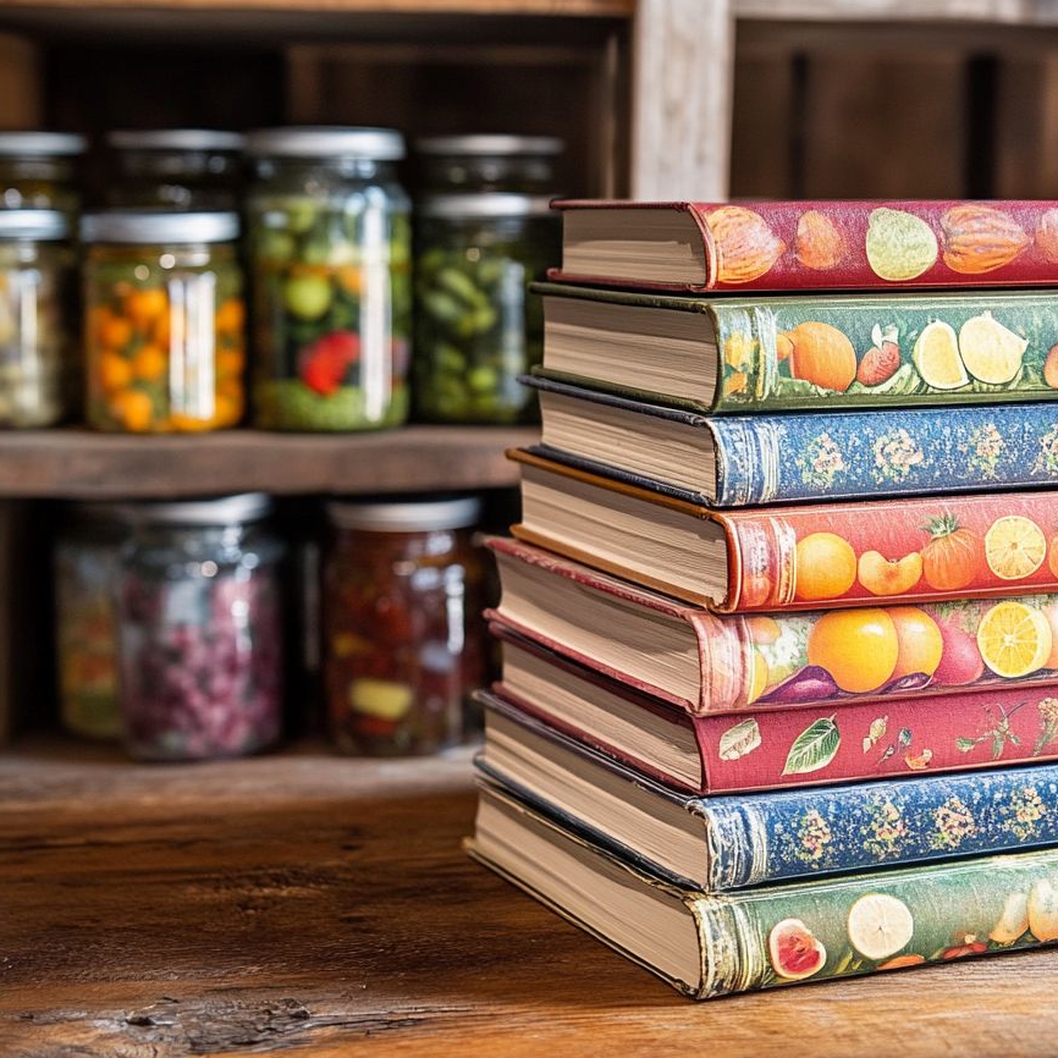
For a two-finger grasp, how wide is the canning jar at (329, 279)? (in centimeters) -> 7.6 cm.
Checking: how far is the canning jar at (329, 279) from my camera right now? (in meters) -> 1.348 m.
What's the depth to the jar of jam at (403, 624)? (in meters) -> 1.329 m.
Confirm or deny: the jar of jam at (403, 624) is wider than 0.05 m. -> Yes.
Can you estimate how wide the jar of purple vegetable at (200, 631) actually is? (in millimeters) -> 76 mm.
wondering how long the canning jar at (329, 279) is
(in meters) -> 0.149 m.
